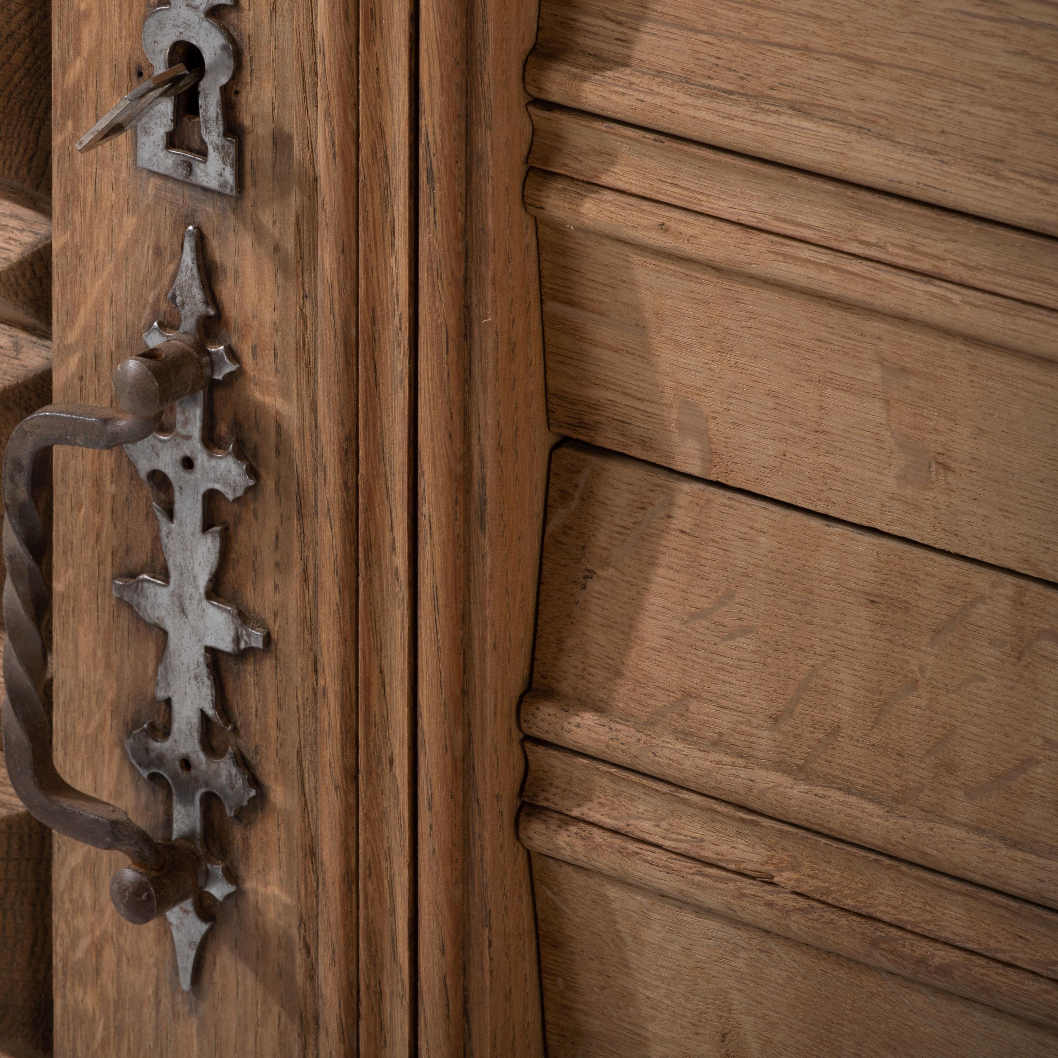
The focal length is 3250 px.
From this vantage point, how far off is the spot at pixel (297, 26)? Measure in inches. 39.6 inches.
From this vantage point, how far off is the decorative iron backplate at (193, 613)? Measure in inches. 42.4 inches.
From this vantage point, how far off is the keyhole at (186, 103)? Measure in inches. 41.0 inches.
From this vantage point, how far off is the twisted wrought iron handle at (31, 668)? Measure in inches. 42.0 inches.
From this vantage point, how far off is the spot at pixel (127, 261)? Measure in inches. 41.9 inches.
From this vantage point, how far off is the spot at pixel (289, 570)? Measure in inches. 41.6 inches.
